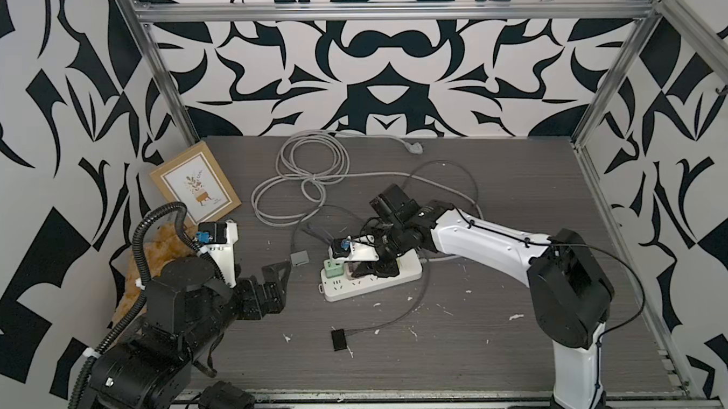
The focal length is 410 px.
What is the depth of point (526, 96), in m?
1.179
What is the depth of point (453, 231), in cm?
62.4
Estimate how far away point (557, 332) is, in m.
0.527
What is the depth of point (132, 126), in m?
0.970
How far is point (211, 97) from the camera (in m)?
1.151
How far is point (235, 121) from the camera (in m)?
1.212
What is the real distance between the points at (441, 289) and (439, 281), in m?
0.019
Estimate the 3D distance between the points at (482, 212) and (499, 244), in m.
0.502
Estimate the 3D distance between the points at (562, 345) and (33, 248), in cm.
82.7
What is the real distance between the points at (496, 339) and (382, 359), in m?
0.245
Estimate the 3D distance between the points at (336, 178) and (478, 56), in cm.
49.5
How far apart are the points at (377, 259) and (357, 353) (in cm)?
21.9
